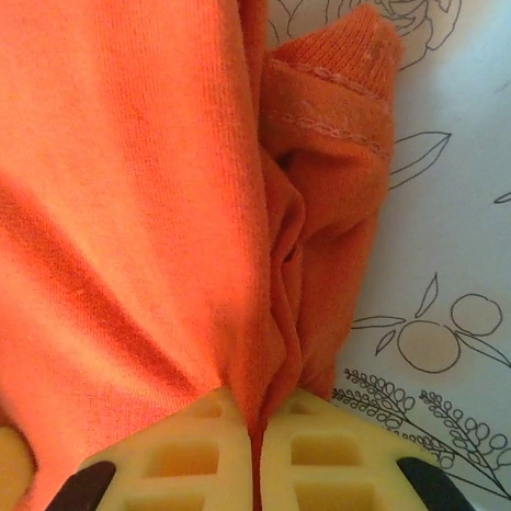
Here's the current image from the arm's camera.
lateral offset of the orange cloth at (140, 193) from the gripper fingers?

Best guess: 2.3 centimetres to the left.

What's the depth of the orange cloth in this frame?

Around 8.8 centimetres.

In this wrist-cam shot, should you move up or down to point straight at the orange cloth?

Direction: up.

